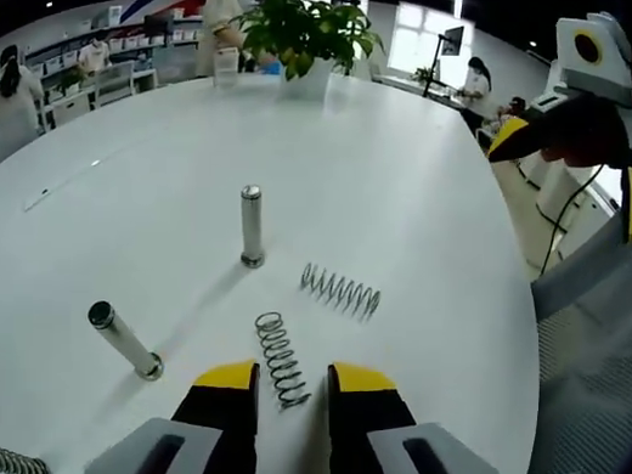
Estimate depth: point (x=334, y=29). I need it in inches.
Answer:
approximately 19.1 inches
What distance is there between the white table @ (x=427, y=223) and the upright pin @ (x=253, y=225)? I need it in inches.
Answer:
approximately 7.1 inches
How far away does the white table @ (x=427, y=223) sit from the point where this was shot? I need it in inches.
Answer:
approximately 9.8 inches
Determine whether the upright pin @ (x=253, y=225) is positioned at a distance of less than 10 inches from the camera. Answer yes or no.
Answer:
yes
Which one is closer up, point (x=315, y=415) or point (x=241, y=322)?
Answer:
point (x=315, y=415)
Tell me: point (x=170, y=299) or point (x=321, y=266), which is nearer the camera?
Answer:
point (x=170, y=299)
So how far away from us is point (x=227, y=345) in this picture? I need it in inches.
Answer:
approximately 5.0 inches
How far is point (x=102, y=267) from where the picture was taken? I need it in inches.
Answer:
approximately 5.7 inches
